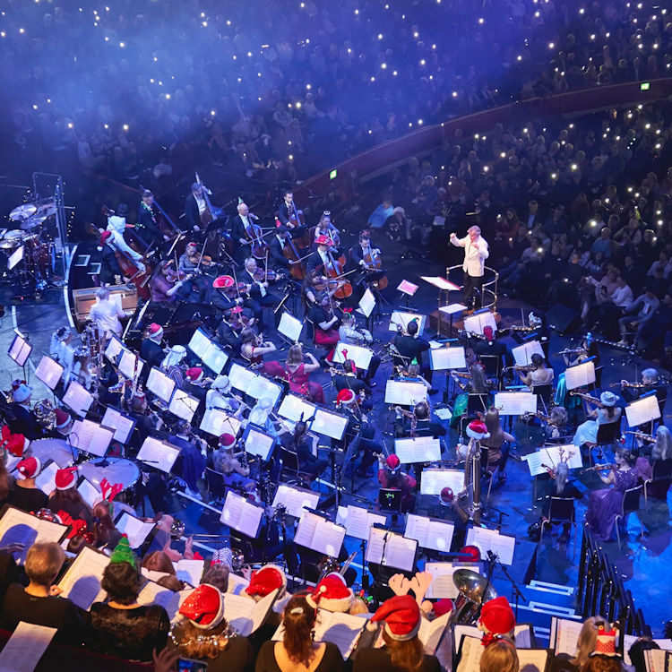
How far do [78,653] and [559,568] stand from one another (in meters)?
6.83

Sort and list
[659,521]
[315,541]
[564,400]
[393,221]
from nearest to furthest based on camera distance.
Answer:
[315,541] < [659,521] < [564,400] < [393,221]

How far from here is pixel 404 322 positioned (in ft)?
45.1

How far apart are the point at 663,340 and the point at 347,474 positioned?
22.6 feet

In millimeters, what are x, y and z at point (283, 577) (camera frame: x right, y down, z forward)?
(-430, 1982, 6414)

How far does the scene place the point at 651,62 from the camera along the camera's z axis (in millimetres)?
20531

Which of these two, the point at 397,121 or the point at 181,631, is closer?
the point at 181,631

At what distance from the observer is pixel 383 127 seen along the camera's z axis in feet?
74.1

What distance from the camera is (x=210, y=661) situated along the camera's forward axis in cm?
516

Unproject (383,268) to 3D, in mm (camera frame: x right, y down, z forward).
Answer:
(1132, -1628, 18797)

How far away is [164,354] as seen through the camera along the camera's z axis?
12.7 metres

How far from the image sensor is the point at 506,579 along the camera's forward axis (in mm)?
9844

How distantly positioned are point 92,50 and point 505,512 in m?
17.9

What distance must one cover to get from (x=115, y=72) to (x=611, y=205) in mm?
13801

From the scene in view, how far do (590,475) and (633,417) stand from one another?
3.94 ft

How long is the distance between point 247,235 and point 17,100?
30.4ft

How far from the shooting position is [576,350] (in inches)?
518

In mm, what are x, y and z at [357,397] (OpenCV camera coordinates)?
(321, 936, 11914)

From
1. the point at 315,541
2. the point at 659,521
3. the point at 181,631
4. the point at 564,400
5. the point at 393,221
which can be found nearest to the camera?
the point at 181,631

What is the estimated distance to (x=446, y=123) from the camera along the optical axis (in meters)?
22.1

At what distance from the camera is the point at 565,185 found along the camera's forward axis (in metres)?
19.2

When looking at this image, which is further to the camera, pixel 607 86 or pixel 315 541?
pixel 607 86

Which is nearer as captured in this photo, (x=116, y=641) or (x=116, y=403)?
(x=116, y=641)
